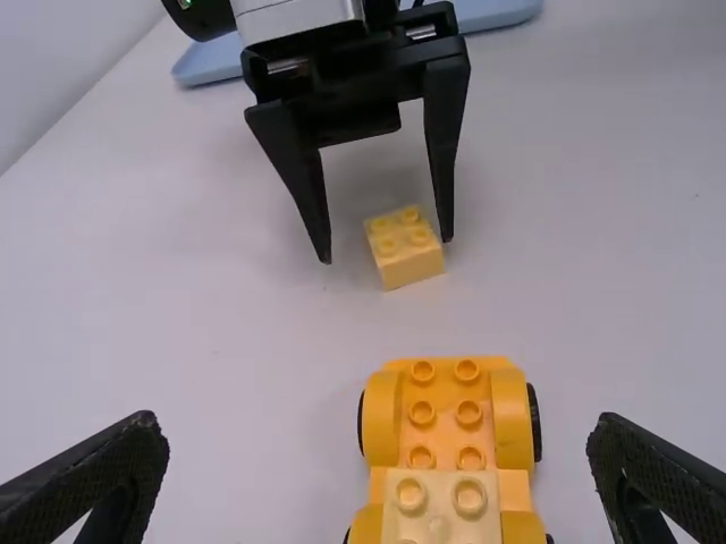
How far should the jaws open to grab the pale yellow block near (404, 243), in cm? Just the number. 3.2
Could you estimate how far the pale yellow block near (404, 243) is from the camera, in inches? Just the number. 8.6
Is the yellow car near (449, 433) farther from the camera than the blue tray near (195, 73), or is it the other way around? blue tray
